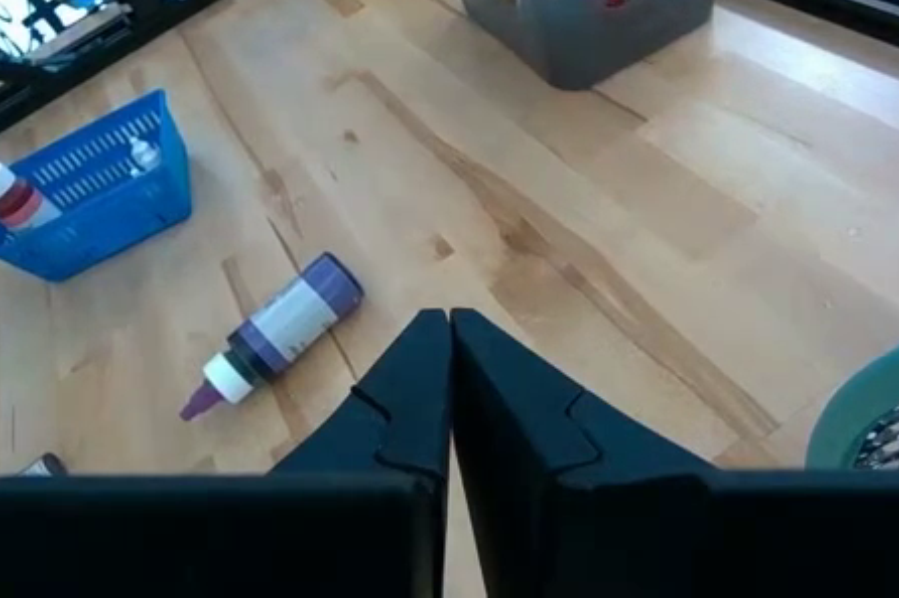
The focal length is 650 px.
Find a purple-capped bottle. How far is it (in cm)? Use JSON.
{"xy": [317, 299], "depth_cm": 36.0}
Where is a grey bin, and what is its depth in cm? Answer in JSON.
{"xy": [577, 37], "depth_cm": 40.3}
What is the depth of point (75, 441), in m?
0.395
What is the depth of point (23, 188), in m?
0.458
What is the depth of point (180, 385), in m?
0.395
